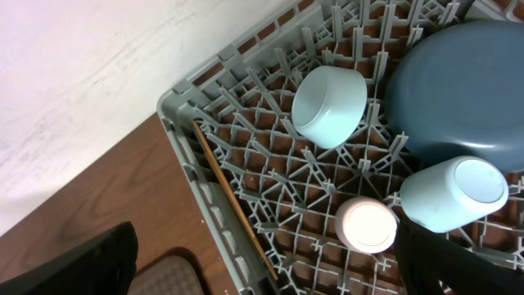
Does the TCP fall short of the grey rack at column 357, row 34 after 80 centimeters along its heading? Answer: No.
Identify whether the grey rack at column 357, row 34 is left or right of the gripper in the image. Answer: Right, I think.
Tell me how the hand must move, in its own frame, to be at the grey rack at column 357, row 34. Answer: Shift 13.9 centimeters right, 6.0 centimeters up and 34.3 centimeters forward.
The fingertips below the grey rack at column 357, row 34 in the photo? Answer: Yes.
